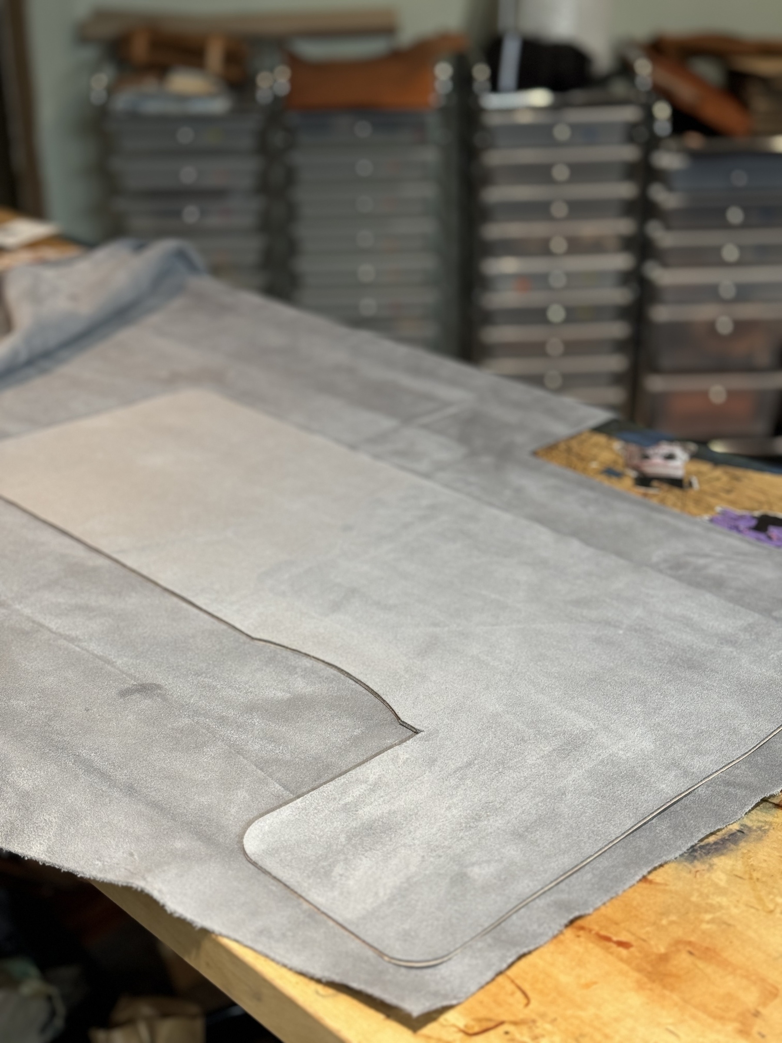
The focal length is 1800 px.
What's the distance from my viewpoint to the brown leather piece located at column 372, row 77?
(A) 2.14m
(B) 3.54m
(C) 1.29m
B
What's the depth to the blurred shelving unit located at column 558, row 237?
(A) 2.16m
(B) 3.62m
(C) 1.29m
B
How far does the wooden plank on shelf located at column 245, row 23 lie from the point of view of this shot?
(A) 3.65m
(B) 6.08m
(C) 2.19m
A
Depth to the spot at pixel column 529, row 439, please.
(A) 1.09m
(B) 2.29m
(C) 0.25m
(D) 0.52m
B
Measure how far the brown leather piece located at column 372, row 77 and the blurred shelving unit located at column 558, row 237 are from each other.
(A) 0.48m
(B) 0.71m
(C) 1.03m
A
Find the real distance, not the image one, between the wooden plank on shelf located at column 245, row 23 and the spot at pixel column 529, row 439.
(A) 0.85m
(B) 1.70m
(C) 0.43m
B
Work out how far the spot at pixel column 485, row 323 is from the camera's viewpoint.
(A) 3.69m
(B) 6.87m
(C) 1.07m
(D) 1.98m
A
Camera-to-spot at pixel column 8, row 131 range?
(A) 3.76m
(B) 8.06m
A
